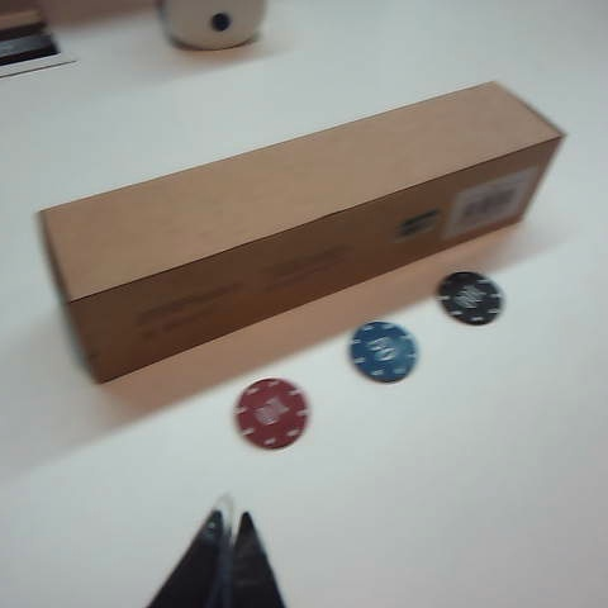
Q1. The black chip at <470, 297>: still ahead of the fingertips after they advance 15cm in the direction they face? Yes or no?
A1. Yes.

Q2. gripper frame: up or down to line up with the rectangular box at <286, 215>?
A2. down

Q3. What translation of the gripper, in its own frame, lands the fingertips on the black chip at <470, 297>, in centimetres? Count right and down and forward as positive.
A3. 12.0, 8.5, 24.4

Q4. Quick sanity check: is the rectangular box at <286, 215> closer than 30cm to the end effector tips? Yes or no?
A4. Yes.

